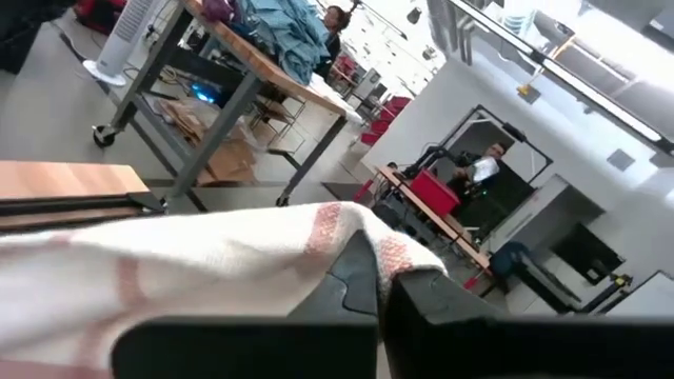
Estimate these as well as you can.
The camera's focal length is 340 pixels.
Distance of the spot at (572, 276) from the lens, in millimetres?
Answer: Approx. 3191 mm.
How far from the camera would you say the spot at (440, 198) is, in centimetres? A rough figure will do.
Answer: Approx. 309 cm.
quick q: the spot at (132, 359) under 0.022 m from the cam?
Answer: No.
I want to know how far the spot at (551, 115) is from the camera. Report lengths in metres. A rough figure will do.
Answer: Approx. 4.31 m.
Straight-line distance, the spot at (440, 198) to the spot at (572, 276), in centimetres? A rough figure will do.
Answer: Approx. 150 cm.
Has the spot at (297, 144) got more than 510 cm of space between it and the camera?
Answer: No.
